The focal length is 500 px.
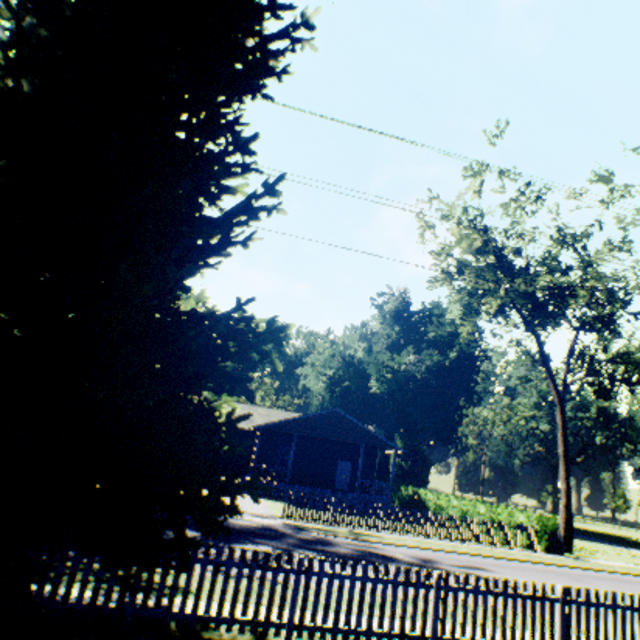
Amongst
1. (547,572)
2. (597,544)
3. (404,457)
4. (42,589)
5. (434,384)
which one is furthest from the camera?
(404,457)

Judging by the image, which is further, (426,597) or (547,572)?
(547,572)

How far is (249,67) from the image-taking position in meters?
8.10

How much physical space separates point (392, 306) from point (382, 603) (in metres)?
47.7

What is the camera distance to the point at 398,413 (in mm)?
54604

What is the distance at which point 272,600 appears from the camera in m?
8.40

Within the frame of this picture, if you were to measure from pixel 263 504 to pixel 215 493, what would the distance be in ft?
83.2

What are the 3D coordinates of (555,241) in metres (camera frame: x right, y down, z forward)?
(13.78, -4.56, 27.97)

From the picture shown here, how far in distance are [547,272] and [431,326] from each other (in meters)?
23.2

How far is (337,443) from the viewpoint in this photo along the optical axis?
41.1 metres

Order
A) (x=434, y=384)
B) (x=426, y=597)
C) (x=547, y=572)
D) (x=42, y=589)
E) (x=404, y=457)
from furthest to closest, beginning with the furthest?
(x=404, y=457), (x=434, y=384), (x=547, y=572), (x=426, y=597), (x=42, y=589)

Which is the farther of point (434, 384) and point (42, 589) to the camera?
point (434, 384)

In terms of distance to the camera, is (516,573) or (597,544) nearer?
(516,573)

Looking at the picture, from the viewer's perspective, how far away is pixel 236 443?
7843mm

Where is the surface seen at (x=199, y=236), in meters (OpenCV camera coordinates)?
(-1.91, -1.34, 8.13)

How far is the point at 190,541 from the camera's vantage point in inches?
240

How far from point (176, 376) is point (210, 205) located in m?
4.79

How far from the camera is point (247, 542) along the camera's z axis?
1658 cm

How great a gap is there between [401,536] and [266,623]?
654 inches

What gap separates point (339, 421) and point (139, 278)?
98.7 ft

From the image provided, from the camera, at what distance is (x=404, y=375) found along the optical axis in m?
49.8

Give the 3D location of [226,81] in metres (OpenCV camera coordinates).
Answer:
(-1.52, -3.93, 8.19)

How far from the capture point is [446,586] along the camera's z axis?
8.87m
